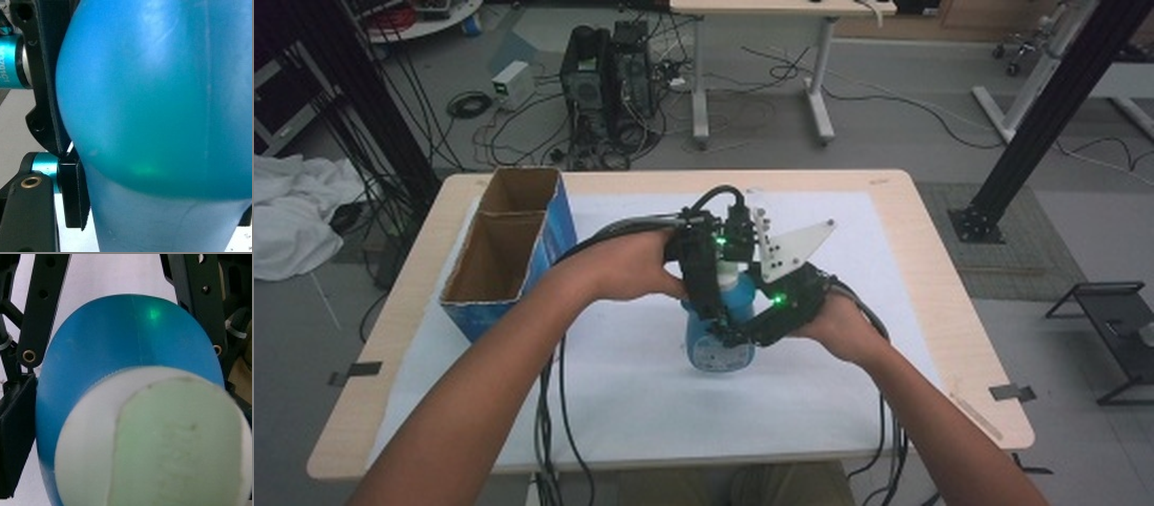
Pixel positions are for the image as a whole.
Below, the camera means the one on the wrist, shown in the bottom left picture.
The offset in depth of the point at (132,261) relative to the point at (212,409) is 24 centimetres.
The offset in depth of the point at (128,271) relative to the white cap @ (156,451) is 24 centimetres.
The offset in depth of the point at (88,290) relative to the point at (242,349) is -21 centimetres.
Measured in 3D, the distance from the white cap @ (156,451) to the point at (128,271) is 27 centimetres.
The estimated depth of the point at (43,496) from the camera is 28 centimetres.
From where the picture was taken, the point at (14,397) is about 8 centimetres away.
